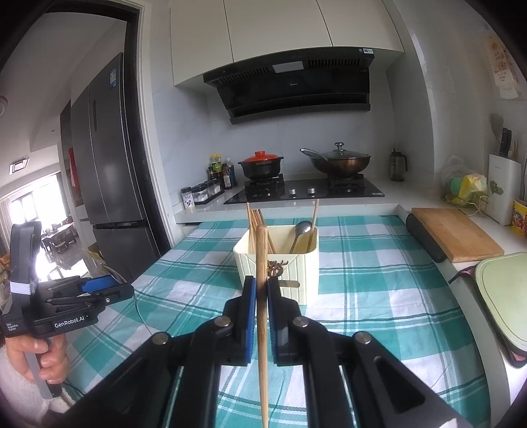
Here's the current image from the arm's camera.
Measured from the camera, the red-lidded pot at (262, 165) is 39.7 in away.
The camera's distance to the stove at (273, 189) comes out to 41.1 in.
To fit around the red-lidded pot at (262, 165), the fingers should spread 8.1 in.
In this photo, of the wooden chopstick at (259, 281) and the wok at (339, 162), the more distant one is the wok.
